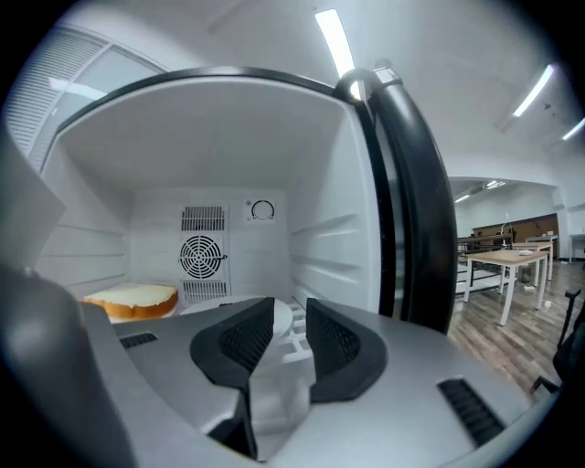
the point at (252, 146) camera depth: 0.151 m
the point at (361, 139) z distance from camera: 0.097 m
foreground pick, the point at (306, 223) vs the point at (285, 357): the point at (285, 357)
the point at (397, 241) depth estimate: 0.086 m
depth reading for the point at (354, 201): 0.105 m
camera range to the point at (359, 257): 0.100 m
d(the point at (306, 223), the point at (285, 357)): 0.161 m
point-to-point distance the point at (359, 257)–the point at (354, 201): 0.045 m
